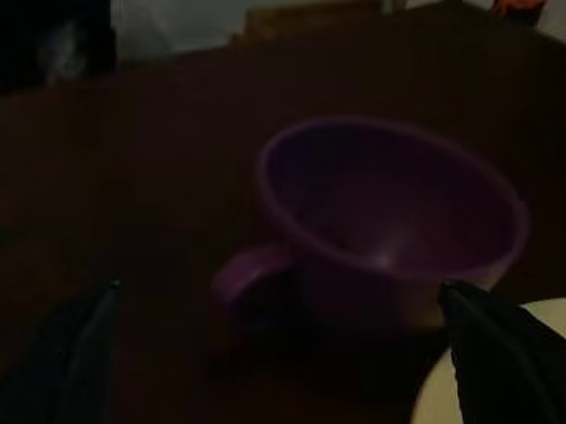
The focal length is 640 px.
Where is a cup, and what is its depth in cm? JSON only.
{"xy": [384, 211], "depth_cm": 28.0}
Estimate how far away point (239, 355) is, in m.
0.235
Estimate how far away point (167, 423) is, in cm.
21.3
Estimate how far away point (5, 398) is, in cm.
7.4
